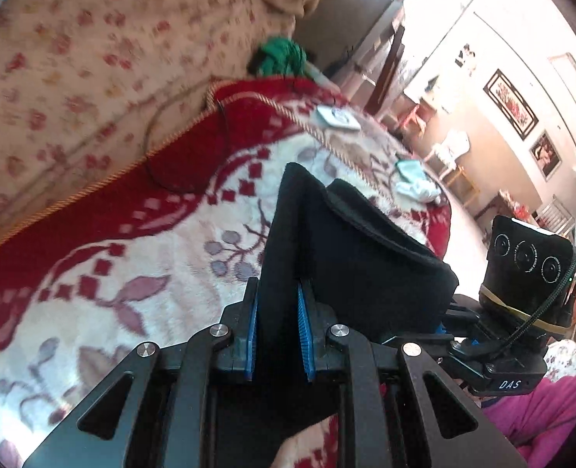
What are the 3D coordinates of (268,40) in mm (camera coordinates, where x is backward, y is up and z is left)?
(-438, 471, 41)

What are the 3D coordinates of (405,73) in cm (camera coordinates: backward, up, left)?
(-138.2, 123.6, -93.3)

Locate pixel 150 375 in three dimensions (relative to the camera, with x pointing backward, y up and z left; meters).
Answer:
(-0.053, -0.042, 0.040)

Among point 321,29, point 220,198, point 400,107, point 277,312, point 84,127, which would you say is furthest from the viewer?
point 400,107

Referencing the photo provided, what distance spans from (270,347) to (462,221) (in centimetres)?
454.6

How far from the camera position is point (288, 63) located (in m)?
0.478

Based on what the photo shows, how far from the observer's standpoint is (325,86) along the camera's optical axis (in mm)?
547

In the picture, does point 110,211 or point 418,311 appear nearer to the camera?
point 418,311

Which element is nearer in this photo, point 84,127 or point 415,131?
point 84,127

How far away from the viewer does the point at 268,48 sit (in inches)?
16.96

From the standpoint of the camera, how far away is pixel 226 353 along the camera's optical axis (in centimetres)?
7.0

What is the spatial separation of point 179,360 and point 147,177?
0.327 m

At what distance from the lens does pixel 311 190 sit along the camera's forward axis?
0.384 feet

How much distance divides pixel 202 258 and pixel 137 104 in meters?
0.248

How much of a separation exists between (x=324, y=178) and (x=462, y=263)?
121.00 inches

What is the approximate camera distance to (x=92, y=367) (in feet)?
0.421

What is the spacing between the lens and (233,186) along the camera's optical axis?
0.356m

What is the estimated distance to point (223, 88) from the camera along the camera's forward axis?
0.373 m

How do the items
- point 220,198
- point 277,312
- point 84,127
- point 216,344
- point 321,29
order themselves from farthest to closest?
point 321,29 > point 220,198 > point 84,127 > point 277,312 > point 216,344

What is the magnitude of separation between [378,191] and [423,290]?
0.272m

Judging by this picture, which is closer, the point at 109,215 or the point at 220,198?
the point at 109,215

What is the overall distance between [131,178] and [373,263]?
34.0 centimetres

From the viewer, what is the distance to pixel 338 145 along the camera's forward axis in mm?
393
